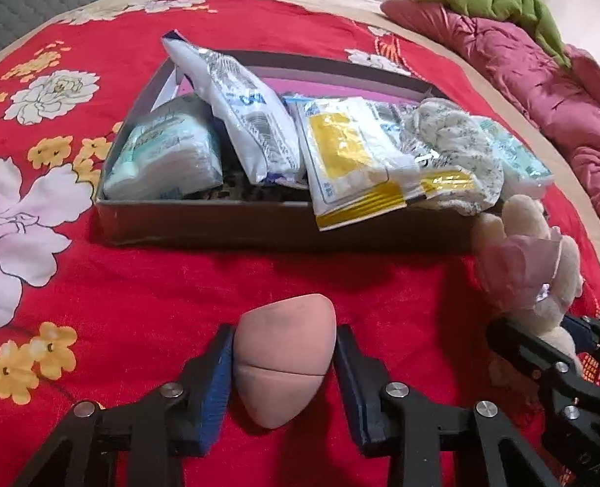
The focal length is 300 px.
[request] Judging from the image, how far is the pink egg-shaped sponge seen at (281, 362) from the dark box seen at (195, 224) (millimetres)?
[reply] 68 millimetres
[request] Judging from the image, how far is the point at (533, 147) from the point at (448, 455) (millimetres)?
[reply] 563 millimetres
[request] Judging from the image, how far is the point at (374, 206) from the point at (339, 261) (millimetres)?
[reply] 40 millimetres
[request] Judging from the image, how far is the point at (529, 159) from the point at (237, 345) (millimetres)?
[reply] 206 millimetres
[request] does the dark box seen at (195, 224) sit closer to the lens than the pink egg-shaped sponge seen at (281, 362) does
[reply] No
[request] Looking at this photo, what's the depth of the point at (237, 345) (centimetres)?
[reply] 10.0 centimetres
